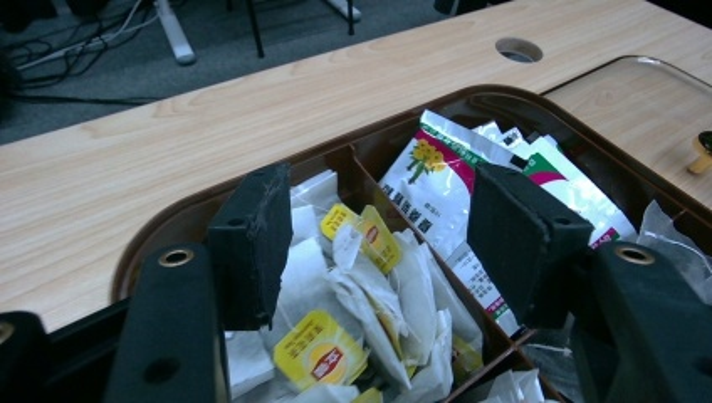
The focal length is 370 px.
Question: Find the depth of the yellow tag @ 319,356.
Answer: Estimated at 5.7 inches.

Question: The yellow tag @ 319,356 less wide than 3 inches? Answer yes or no.
Answer: Yes

